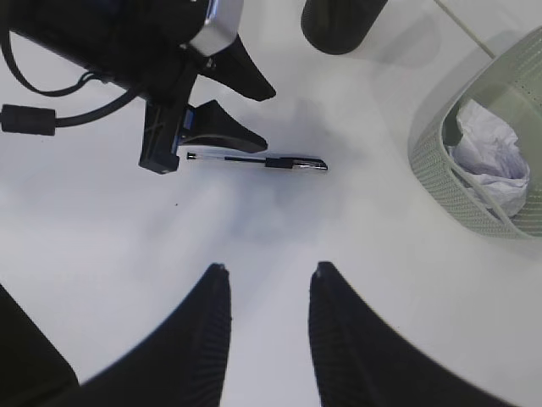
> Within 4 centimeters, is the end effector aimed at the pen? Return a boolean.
False
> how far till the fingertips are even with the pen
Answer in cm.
31.9 centimeters
